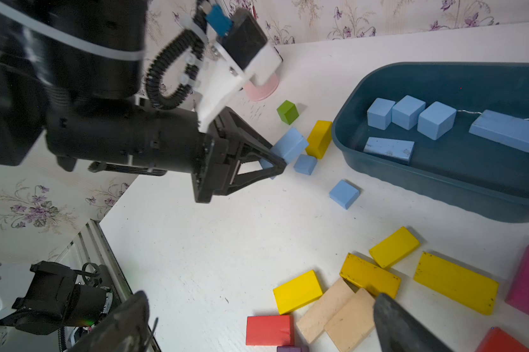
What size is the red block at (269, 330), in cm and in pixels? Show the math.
Physical size ≈ 6.2 cm
Endpoints: (246, 330), (294, 330)
Size in pixels = 294 - 246 = 48 px
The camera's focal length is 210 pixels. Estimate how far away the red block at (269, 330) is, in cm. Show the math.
Distance = focal length × physical size / size in pixels = 210 × 6.2 / 48 = 27.1 cm
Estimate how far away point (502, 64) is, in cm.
25.8
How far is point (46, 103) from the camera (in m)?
0.140
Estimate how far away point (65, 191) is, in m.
0.582
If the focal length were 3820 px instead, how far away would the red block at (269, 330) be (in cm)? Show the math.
Distance = focal length × physical size / size in pixels = 3820 × 6.2 / 48 = 493.4 cm
